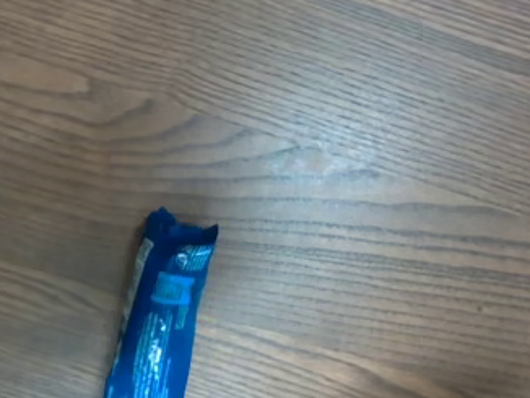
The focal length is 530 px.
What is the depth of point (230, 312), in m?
0.344
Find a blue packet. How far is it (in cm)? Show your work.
Pixel: (158, 325)
Edge pixels: (116, 356), (187, 372)
Span in pixels = √((187 − 116)² + (372 − 356)²) = 73 px
Physical span ≈ 4.3 cm
Distance from the camera = focal length × physical span ÷ span in pixels = 530 × 4.3 ÷ 73 = 31.2 cm
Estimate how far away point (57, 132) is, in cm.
32.1
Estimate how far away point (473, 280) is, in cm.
34.6
